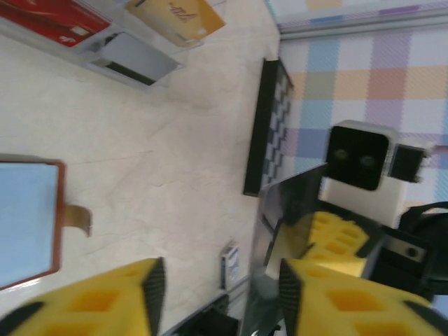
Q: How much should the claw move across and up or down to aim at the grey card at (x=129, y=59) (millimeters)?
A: Move 92 millimeters to the left and 50 millimeters up.
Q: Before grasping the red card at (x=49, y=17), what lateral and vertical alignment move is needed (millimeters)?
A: 130 millimeters to the left and 85 millimeters up.
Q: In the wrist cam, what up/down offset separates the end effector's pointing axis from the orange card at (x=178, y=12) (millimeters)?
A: A correction of 92 millimeters up.
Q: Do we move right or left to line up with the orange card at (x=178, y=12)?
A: Left, judging by the image.
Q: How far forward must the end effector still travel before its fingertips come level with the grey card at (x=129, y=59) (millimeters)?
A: Still 229 millimeters.
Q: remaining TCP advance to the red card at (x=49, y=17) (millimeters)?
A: 169 millimeters in the pointing direction.
